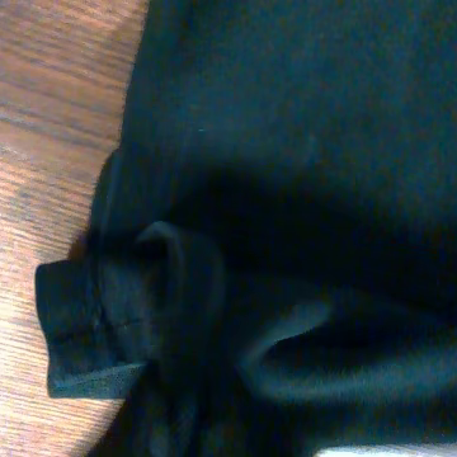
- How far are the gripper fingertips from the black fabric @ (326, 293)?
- 75 millimetres
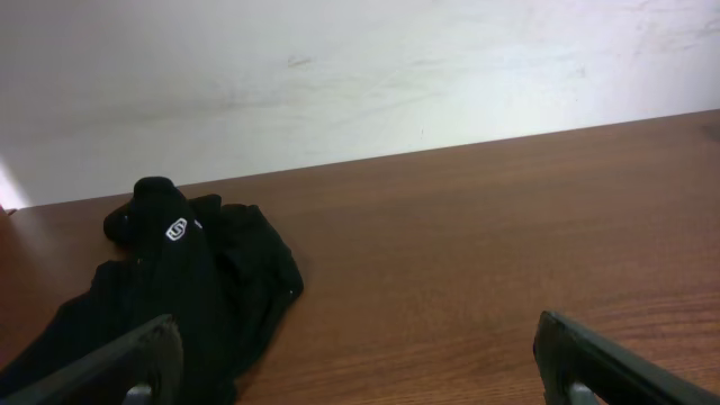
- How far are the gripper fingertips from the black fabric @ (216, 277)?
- 268 millimetres
